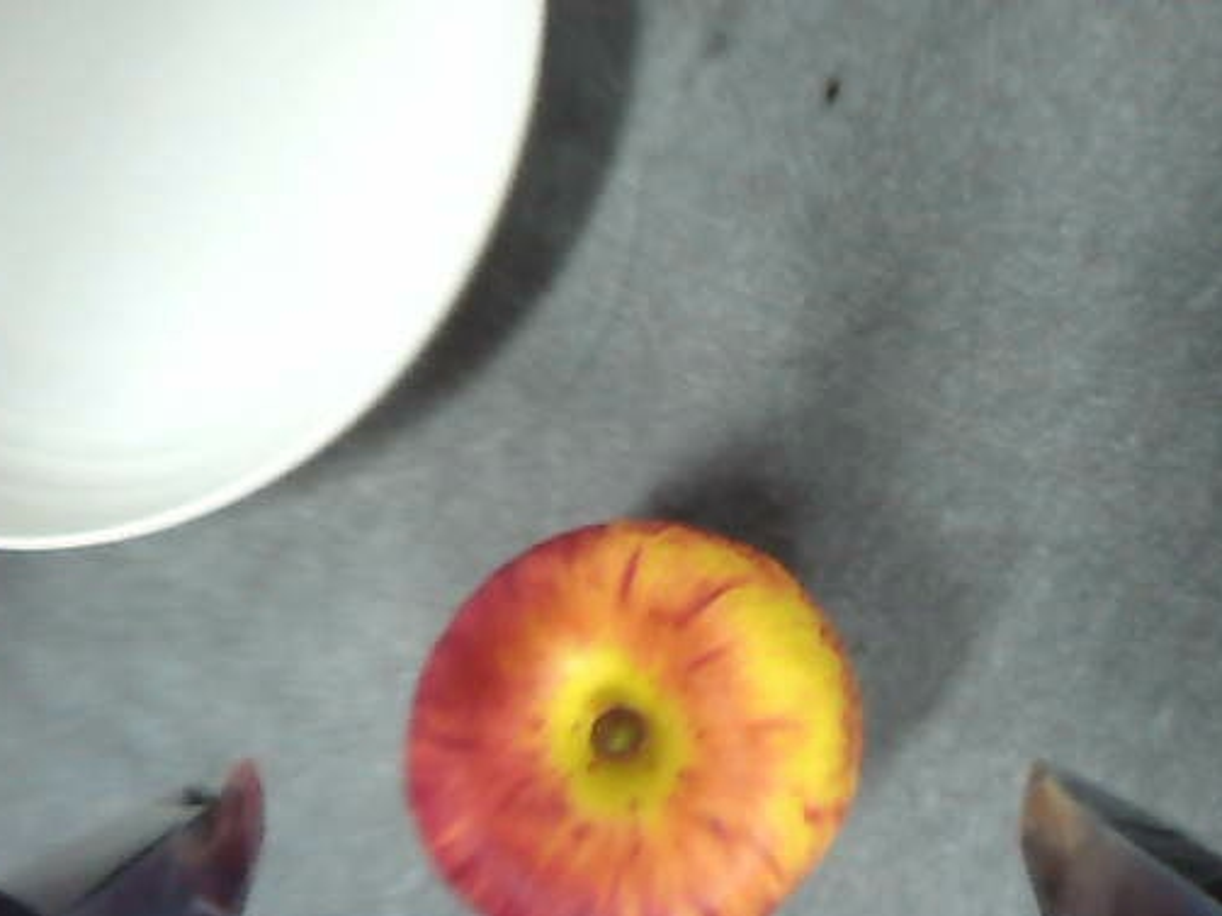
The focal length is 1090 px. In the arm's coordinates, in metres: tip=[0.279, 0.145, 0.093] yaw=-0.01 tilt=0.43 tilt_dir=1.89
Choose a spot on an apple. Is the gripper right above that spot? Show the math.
Apple: pixel (630, 742)
Spot straight below the gripper: (666, 770)
Gap right in the image ≈ -0.006 m
Gap up in the image ≈ 0.003 m
Image right, in the arm's axes = (cos(yaw), sin(yaw)) = (cos(-0.01), sin(-0.01)) = (1.000, -0.010)
Image up, in the arm's axes = (-sin(yaw), cos(yaw)) = (0.010, 1.000)
Move = gap right × image right + gap up × image up = -0.006 × (1.000, -0.010) + 0.003 × (0.010, 1.000) = (-0.006, 0.003) m
Target = tip + move = (0.279, 0.145) + (-0.006, 0.003) = (0.273, 0.148) m
Distance to move = √((-0.006)² + 0.003²) = 0.007 m
Lined up (within 0.02 m)? 0.007 < 0.02, so yes
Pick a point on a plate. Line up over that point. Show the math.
Plate: pixel (166, 246)
Spot straight below the gripper: (666, 770)
Gap right in the image ≈ -0.114 m
Gap up in the image ≈ 0.097 m
Image right, in the arm's axes = (cos(yaw), sin(yaw)) = (cos(-0.01), sin(-0.01)) = (1.000, -0.010)
Image up, in the arm's axes = (-sin(yaw), cos(yaw)) = (0.010, 1.000)
Move = gap right × image right + gap up × image up = -0.114 × (1.000, -0.010) + 0.097 × (0.010, 1.000) = (-0.113, 0.098) m
Target = tip + move = (0.279, 0.145) + (-0.113, 0.098) = (0.166, 0.243) m
Distance to move = √((-0.113)² + 0.098²) = 0.150 m
Lined up already (within 0.02 m)? 0.150 ≥ 0.02, so no
